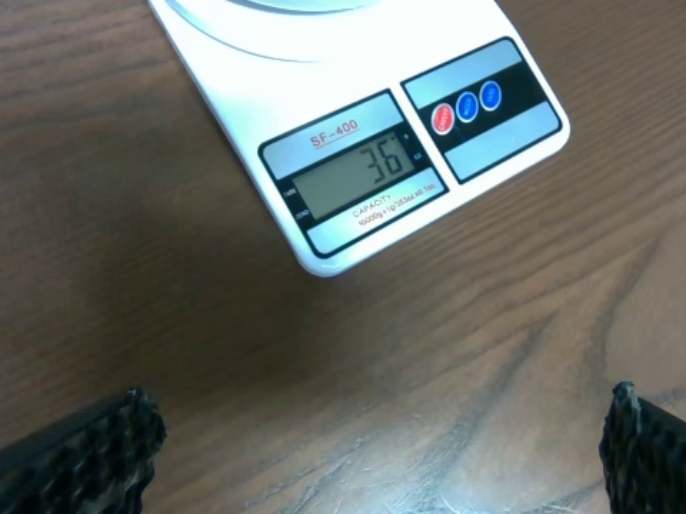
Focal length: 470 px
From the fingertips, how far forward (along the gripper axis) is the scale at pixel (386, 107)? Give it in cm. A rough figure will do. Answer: 15 cm
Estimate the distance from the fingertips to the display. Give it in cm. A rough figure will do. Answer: 13 cm
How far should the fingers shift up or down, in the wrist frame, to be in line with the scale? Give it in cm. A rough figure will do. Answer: up: 4 cm
